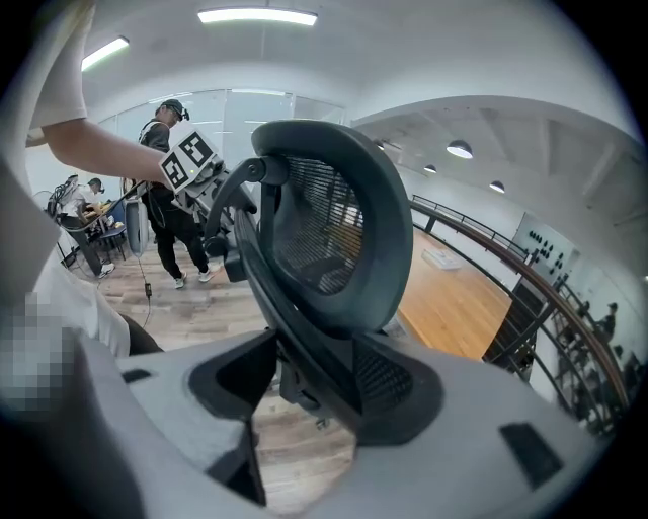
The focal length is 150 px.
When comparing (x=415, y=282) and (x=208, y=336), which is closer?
(x=415, y=282)

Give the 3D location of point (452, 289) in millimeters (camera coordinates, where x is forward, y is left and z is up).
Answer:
(598, -668, -156)

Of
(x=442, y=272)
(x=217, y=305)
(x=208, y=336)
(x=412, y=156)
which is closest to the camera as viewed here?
(x=442, y=272)

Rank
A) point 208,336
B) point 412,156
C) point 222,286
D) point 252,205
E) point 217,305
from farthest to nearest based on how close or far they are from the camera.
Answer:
point 412,156, point 222,286, point 217,305, point 208,336, point 252,205

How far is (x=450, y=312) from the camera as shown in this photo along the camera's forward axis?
1.552 feet

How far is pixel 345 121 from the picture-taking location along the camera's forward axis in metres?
2.217

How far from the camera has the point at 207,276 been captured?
1.464m

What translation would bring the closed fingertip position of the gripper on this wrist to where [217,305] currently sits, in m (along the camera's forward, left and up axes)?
(1.108, 0.907, -0.385)

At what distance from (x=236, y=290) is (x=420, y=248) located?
5.479 ft

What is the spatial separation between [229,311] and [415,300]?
4.526ft

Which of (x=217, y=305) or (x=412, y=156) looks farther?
(x=412, y=156)

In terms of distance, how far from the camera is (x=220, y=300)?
4.168 feet

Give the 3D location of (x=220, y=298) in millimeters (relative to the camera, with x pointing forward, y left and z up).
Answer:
(1293, 929, -391)

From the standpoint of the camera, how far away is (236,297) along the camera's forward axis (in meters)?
1.356

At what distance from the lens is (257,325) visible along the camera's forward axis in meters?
1.161

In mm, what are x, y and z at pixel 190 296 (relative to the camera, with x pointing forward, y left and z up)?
(1214, 1235, -378)

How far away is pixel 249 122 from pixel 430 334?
126.37 inches

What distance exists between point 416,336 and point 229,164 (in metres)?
3.131

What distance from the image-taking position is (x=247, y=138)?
6.576 ft

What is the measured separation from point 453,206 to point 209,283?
866.2 centimetres

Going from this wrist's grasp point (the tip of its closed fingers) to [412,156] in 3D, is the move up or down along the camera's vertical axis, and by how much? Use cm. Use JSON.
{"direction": "up", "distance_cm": 379.0}

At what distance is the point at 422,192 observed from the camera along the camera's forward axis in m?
6.508

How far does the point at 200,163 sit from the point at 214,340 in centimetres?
123.4

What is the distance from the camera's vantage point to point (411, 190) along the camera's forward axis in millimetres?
7054

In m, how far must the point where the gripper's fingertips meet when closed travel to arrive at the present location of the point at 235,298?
1.500

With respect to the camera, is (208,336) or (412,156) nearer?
(208,336)

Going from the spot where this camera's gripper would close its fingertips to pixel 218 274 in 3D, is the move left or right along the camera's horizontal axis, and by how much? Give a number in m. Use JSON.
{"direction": "left", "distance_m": 1.129}
